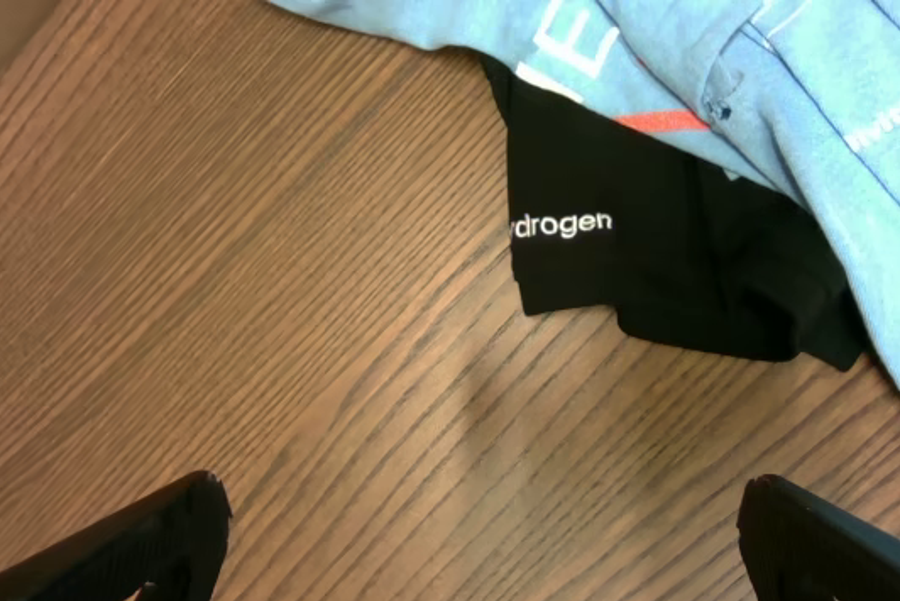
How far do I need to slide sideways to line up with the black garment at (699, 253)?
8.3cm to the right
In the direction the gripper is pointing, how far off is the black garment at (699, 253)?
approximately 13.0cm
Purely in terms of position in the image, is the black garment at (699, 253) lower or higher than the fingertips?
higher
